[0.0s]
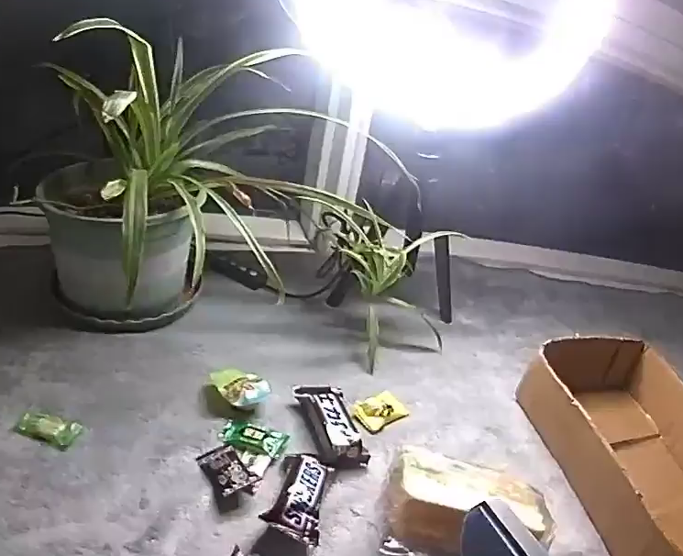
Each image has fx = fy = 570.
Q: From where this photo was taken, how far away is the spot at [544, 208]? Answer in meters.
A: 0.774 meters
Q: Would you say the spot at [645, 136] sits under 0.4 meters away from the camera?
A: no
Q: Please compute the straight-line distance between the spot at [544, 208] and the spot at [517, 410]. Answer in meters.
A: 0.372 meters
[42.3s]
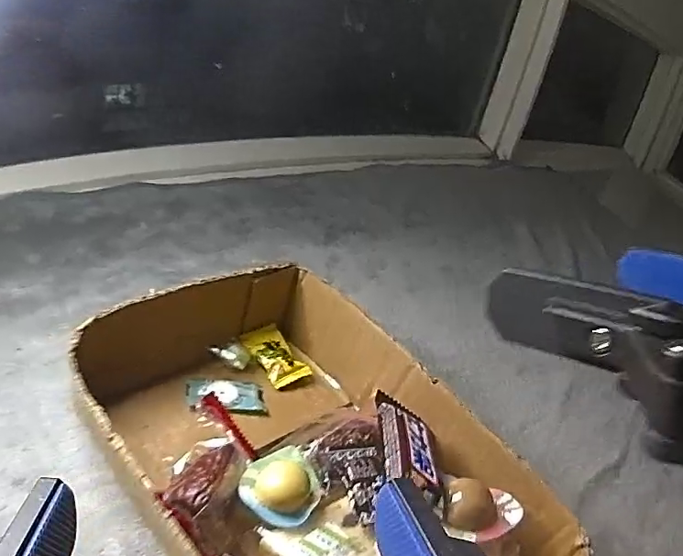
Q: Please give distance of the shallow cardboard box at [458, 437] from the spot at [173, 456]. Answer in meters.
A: 0.161 meters
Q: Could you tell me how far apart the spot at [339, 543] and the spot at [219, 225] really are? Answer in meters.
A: 0.337 meters
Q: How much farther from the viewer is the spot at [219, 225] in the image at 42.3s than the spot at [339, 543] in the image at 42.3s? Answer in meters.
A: 0.268 meters
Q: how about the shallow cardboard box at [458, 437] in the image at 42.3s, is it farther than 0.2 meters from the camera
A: yes
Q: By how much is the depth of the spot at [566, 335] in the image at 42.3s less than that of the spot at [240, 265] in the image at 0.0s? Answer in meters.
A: 0.480 meters
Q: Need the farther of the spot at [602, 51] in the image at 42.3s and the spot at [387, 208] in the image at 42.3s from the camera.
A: the spot at [602, 51] in the image at 42.3s
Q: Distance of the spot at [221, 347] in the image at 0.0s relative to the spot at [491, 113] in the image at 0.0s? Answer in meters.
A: 0.325 meters
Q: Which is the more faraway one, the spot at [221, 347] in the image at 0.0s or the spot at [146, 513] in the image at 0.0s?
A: the spot at [221, 347] in the image at 0.0s
